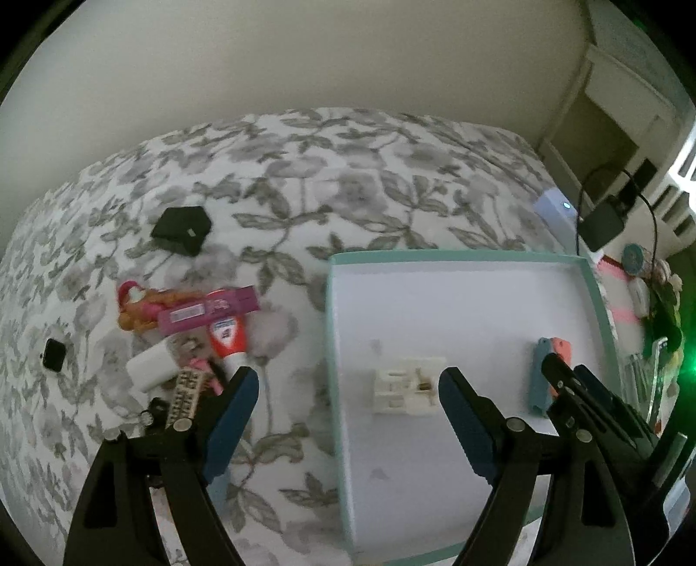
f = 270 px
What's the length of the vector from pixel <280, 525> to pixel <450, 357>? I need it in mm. Straight line: 186 mm.
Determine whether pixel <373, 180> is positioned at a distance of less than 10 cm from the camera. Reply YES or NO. NO.
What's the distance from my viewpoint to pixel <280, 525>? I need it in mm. Close to 141 mm.
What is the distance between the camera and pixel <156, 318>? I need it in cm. Depth: 16.9 cm.
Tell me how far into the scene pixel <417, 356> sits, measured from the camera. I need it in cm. Roughly 19.5 cm.
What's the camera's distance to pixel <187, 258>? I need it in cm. About 22.4 cm.
